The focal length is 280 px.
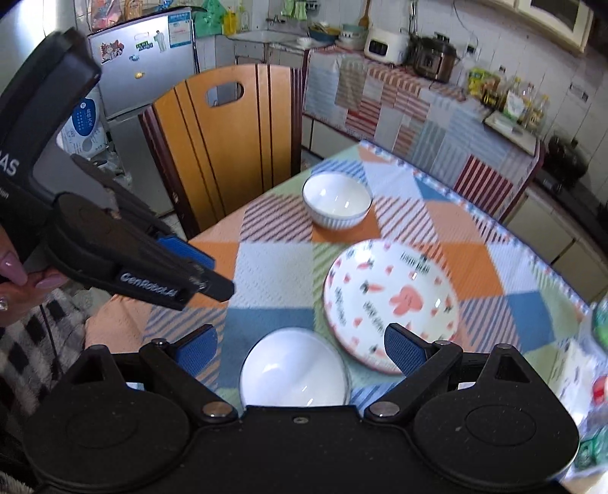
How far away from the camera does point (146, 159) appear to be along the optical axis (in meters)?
1.15

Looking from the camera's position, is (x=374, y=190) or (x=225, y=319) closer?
(x=225, y=319)

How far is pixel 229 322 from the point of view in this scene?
380 millimetres

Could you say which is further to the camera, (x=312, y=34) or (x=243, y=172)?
(x=312, y=34)

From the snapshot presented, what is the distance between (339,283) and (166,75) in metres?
1.16

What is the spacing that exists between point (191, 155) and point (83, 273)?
54.9 cm

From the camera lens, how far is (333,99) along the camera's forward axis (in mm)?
1418

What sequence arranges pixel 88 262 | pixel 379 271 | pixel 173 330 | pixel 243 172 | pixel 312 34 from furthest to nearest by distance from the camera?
1. pixel 312 34
2. pixel 243 172
3. pixel 379 271
4. pixel 173 330
5. pixel 88 262

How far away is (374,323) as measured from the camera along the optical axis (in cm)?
36.2

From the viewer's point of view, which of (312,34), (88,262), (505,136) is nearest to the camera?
(88,262)

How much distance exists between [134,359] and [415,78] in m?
1.56

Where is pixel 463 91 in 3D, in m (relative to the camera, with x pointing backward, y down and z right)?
(-1.140, -0.934, 0.887)

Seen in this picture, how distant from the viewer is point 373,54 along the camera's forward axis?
1209 millimetres

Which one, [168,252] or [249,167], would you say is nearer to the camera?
[168,252]

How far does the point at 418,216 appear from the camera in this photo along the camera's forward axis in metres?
0.53

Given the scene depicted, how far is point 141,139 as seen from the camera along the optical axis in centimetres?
105.9

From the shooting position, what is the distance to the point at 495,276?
0.45 metres

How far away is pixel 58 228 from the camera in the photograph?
0.248 feet

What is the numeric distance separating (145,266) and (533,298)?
630mm

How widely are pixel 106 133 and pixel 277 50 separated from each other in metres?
1.14

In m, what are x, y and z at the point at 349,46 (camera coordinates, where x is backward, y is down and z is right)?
(-1.341, -1.321, 0.299)

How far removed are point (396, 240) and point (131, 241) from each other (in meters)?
0.46

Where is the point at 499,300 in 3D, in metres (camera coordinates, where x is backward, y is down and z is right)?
(-0.421, 0.069, 0.364)
